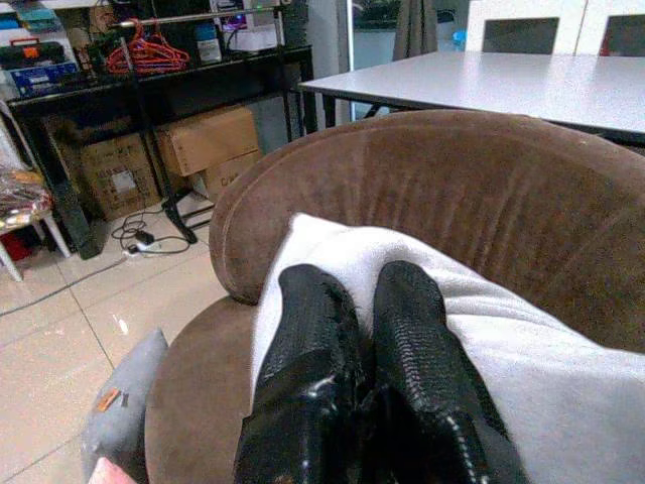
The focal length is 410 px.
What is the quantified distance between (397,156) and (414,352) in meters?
0.715

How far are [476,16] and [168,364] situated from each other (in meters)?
1.376

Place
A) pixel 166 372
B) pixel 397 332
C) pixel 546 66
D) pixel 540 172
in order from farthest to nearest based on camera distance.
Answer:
pixel 546 66, pixel 166 372, pixel 540 172, pixel 397 332

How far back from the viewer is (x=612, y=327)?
43.2cm

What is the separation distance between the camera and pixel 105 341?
135.2cm

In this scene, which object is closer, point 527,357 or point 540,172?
point 527,357

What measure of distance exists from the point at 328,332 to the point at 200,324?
81.7 cm

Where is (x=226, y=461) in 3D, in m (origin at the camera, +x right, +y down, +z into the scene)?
(-0.131, 0.299, 0.551)

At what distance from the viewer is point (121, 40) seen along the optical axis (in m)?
1.529

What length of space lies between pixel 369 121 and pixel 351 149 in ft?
0.250

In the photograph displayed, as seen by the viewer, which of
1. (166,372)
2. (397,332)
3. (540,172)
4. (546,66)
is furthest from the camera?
(546,66)

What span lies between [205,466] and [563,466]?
0.592m

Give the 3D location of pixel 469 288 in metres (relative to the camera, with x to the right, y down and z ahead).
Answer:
(0.041, 0.014, 0.114)

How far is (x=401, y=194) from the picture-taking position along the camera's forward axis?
0.736 metres

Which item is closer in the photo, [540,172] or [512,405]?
[512,405]

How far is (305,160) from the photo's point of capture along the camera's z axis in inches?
31.80

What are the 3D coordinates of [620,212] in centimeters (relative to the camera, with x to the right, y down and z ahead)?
(35.9, -3.3, 49.4)

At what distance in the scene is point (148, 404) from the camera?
2.264 feet

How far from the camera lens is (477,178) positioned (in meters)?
0.650

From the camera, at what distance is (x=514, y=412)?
7.1 centimetres

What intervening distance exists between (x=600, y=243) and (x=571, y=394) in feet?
1.678

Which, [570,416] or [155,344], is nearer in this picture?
[570,416]

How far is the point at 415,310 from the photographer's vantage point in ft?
0.241
